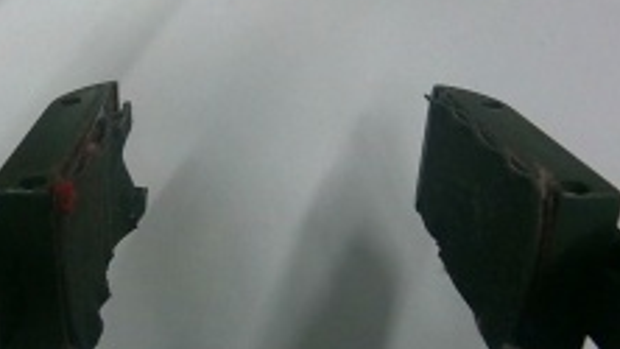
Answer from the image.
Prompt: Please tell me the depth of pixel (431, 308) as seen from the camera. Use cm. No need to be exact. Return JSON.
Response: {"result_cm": 12}

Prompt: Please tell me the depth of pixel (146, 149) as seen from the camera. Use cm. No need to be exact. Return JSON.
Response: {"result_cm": 12}

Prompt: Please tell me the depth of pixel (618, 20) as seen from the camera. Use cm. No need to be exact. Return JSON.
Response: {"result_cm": 16}

